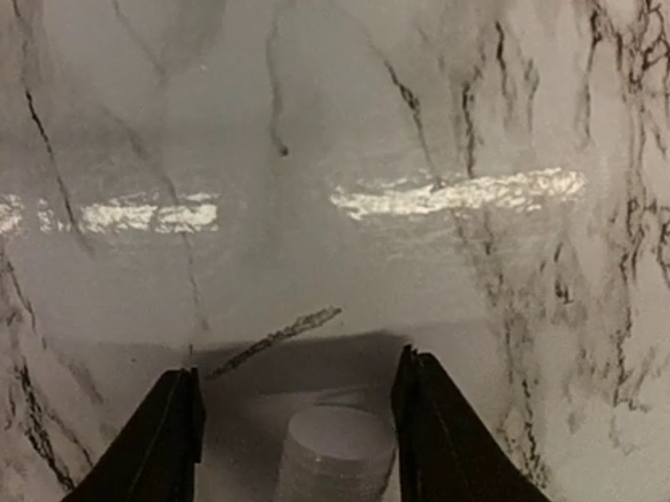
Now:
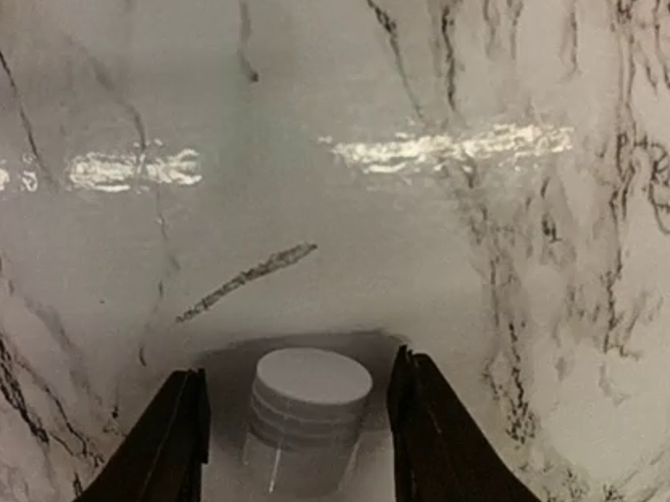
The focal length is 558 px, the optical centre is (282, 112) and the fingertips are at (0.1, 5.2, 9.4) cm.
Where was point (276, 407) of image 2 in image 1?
[305, 462]
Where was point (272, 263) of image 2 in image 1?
[298, 326]
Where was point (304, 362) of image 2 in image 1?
[330, 419]
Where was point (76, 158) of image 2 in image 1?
[111, 223]
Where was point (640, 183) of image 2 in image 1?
[649, 245]
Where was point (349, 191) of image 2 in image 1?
[373, 259]
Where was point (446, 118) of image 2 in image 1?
[465, 189]
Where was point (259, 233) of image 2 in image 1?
[286, 298]
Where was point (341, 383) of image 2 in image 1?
[366, 439]
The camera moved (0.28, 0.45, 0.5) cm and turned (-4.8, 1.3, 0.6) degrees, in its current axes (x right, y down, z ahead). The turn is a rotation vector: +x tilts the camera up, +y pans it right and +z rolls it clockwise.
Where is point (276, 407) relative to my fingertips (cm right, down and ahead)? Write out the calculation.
Same point in image 1: (305, 462)
Lens distortion: too large to triangulate
Depth by eye ≈ 8.4 cm
Right of the camera ≈ -0.1 cm
Down from the camera ≈ 4.9 cm
From the fingertips = (right, down, depth) − fingertips = (-0.1, 4.9, 8.4) − (0.1, 5.2, 9.4) = (-0.2, -0.3, -1.0) cm
Between the fingers? yes
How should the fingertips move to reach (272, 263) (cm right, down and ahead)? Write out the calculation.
Same point in image 1: (298, 326)
Lens distortion: too large to triangulate
Depth by eye ≈ 9.5 cm
Right of the camera = (x − centre x) × depth / focal length = (272 − 282) × 9.5 / 558 = -0.2 cm
Down from the camera = (y − centre y) × depth / focal length = (263 − 112) × 9.5 / 558 = 2.6 cm
From the fingertips = (right, down, depth) − fingertips = (-0.2, 2.6, 9.5) − (0.1, 5.2, 9.4) = (-0.3, -2.6, 0.1) cm
Between the fingers? no
